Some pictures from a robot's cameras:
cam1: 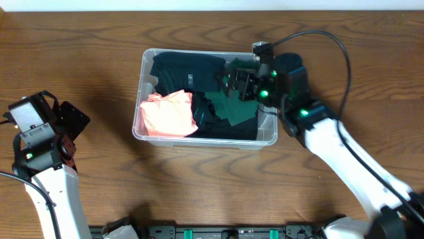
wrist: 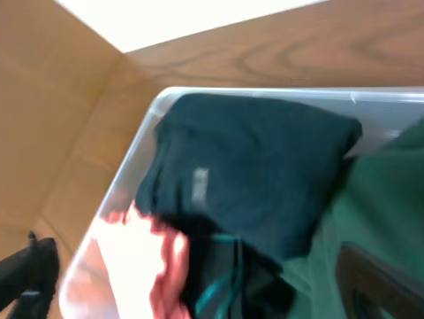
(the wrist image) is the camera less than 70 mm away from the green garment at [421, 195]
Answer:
No
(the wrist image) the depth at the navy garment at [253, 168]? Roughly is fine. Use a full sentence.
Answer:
In camera coordinates, the navy garment at [253, 168] has a depth of 210 mm.
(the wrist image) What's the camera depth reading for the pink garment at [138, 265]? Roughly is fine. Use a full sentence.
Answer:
From the lens, the pink garment at [138, 265] is about 246 mm away.
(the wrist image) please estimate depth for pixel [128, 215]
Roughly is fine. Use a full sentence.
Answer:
The camera sees pixel [128, 215] at a depth of 293 mm.
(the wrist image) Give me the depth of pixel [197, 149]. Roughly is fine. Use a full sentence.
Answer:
Seen from the camera, pixel [197, 149] lies at a depth of 239 mm.
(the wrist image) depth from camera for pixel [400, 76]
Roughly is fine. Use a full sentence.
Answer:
Pixel [400, 76] appears at a camera distance of 316 mm.
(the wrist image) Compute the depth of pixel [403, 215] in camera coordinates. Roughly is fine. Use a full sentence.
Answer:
From the lens, pixel [403, 215] is about 157 mm away.
